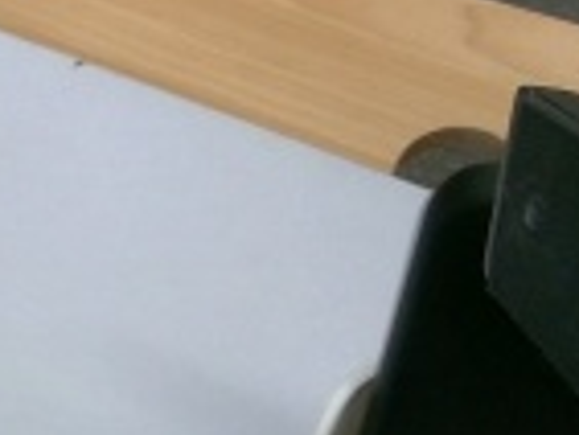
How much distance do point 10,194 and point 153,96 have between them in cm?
6.8

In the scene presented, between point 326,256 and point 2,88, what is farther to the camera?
point 2,88

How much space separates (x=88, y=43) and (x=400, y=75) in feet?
0.436

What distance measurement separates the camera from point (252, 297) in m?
0.310

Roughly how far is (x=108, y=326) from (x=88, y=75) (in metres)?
0.106

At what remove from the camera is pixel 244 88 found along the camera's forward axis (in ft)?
1.216

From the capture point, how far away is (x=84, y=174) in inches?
13.11

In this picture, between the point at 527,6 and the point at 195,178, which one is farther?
the point at 527,6

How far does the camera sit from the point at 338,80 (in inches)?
14.62

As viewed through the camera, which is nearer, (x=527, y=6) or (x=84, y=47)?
(x=84, y=47)

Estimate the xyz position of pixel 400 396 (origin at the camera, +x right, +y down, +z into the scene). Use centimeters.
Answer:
(2.1, 3.5, 18.9)

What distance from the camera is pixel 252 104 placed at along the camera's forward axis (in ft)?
1.206

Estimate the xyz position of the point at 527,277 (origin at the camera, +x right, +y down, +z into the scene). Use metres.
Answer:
(0.025, 0.006, 0.105)

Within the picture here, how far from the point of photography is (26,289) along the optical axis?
1.029ft

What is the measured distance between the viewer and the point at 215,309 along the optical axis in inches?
12.16

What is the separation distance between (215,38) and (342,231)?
11.3 centimetres

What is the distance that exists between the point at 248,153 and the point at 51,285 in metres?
0.087

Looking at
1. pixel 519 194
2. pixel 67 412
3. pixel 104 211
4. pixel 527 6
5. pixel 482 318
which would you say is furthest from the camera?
pixel 527 6

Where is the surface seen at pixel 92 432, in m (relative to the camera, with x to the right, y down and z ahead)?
(-0.065, 0.071, 0.292)

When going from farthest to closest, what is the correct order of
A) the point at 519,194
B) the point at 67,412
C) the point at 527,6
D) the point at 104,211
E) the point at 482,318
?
the point at 527,6 → the point at 104,211 → the point at 67,412 → the point at 482,318 → the point at 519,194

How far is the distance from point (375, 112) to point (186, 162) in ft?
0.262

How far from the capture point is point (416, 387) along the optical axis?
185 mm

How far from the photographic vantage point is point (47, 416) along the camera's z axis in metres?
0.294
